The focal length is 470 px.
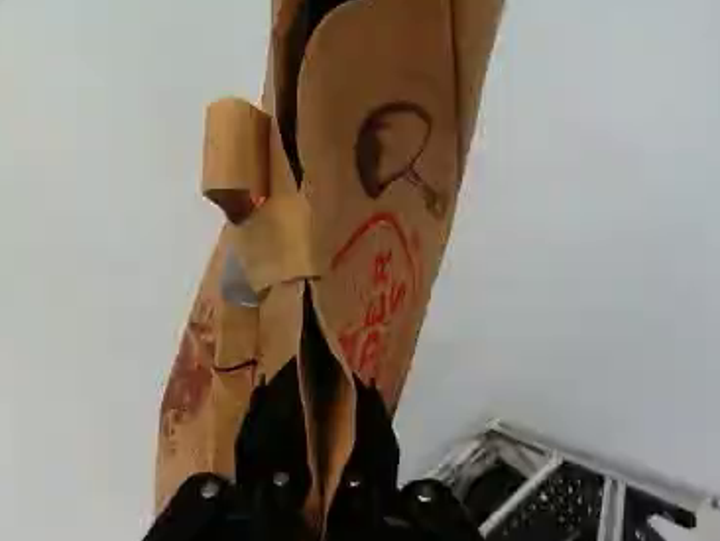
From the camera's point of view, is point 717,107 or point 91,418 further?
point 717,107

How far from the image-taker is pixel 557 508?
0.459 m

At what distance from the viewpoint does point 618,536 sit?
13.27 inches

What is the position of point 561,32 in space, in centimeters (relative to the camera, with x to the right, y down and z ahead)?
(38.4, -45.8, 96.9)

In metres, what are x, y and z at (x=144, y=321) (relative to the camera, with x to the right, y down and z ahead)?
(-0.396, 0.094, 0.817)

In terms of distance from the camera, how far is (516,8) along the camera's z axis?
0.976 meters

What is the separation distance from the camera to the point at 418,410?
2.607 feet

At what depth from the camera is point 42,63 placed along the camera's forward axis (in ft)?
2.978

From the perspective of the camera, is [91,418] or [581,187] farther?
[581,187]

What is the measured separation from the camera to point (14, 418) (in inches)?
30.07

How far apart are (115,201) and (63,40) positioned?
0.373 m

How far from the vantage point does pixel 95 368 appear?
2.602 feet

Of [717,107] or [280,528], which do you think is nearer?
[280,528]

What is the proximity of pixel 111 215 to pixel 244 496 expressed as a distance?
2.859 feet

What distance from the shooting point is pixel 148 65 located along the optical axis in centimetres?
92.0

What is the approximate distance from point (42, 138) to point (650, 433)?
122.2 centimetres

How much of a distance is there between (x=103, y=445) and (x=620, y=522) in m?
0.776

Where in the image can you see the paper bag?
(400, 58)
